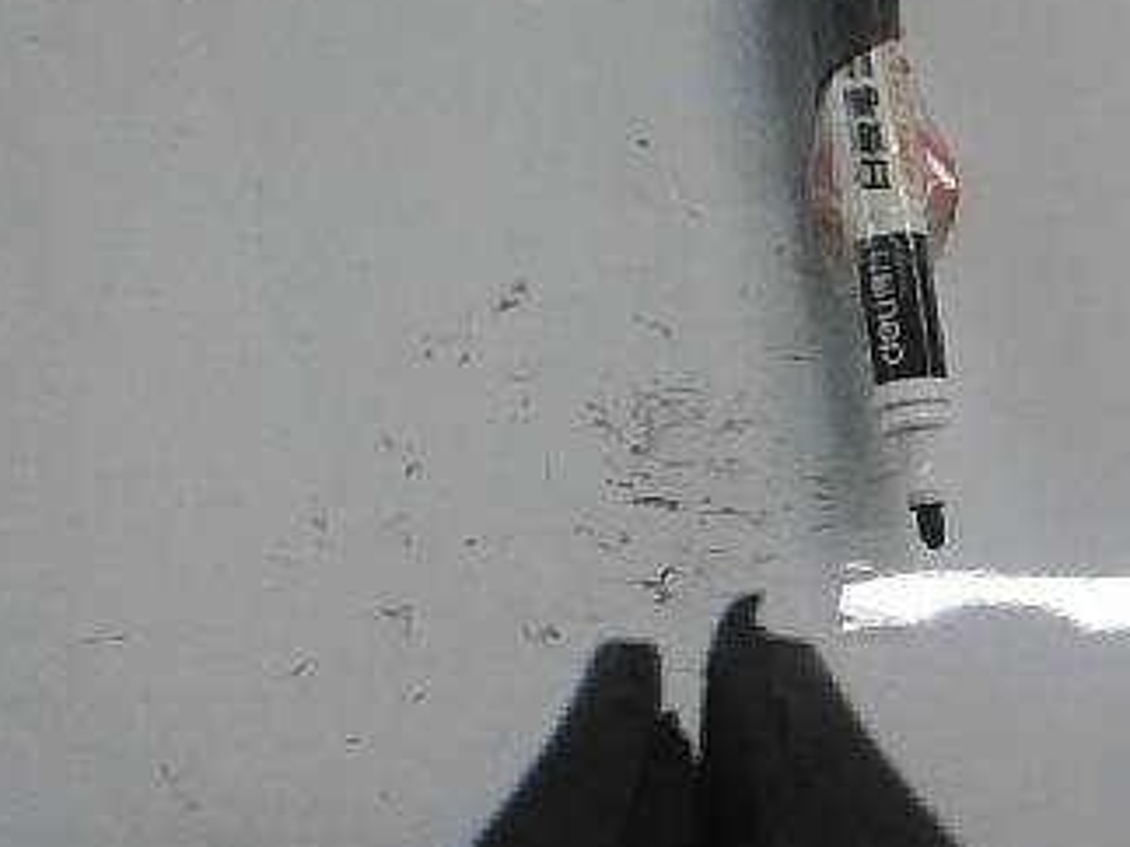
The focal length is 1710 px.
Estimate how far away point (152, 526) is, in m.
0.334
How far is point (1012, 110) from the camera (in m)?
0.352
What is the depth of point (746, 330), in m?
0.342
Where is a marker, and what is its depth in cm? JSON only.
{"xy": [886, 190], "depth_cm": 32.0}
